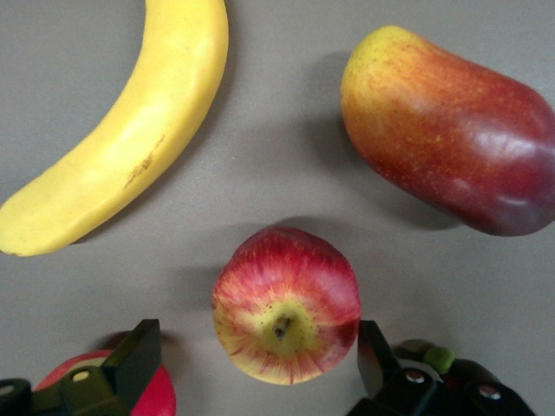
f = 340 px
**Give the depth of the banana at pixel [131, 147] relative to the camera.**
156mm

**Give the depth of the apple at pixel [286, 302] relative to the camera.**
139mm

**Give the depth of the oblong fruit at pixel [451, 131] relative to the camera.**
134mm

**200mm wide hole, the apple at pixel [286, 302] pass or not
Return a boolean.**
True

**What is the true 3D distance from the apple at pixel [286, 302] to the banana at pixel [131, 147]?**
100mm

